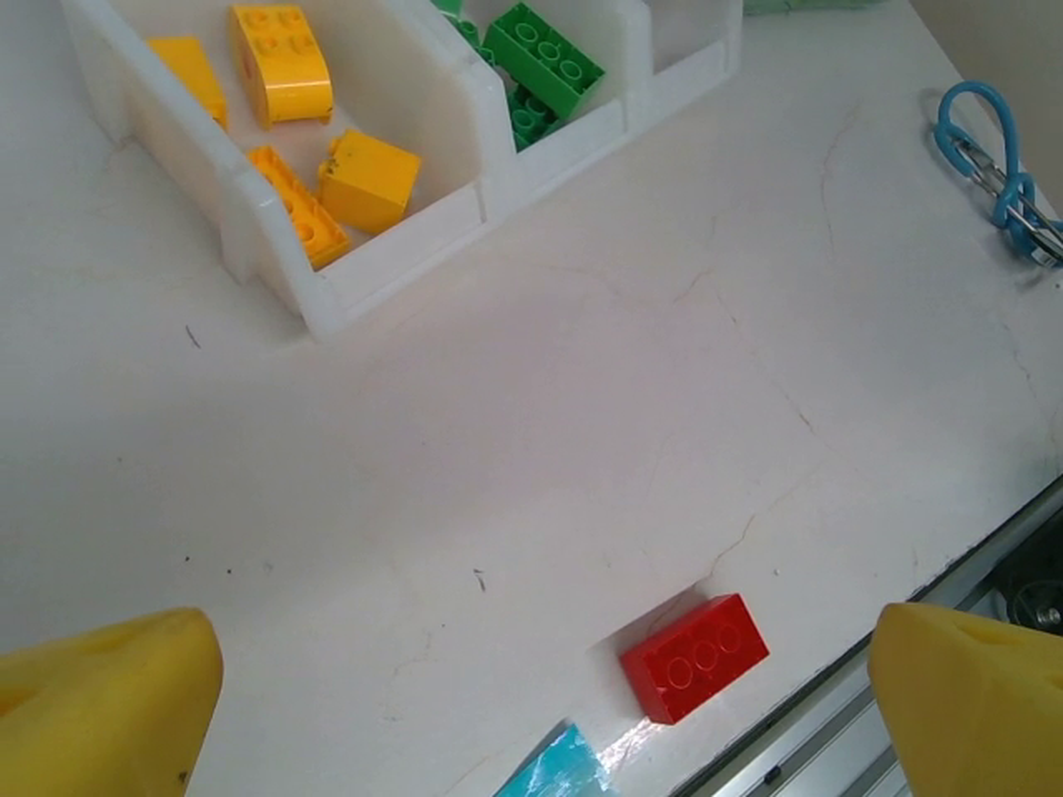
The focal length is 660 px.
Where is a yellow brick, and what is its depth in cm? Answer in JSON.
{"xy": [367, 175], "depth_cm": 30.3}
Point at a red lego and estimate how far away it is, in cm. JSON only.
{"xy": [710, 646], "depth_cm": 29.7}
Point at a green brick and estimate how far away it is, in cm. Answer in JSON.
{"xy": [540, 58], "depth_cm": 35.5}
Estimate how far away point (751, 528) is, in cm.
35.5
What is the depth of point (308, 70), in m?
0.30
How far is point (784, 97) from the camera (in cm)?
51.0
